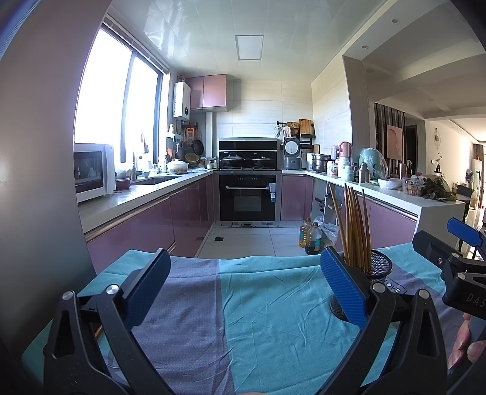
Prompt: If this photo were rotated 180 degrees, which side would the black holder at x=382, y=265 be on, left or right?
A. right B. left
Response: B.

Prompt: Which way, left or right, should you tell someone standing in front of the camera and facing it to turn so the black holder at x=382, y=265 is straight ahead?
A. left B. right
Response: A.

Prompt: Is the claim 'the microwave at x=93, y=159 is not on the left side of the photo' correct?
A. no B. yes
Response: A.

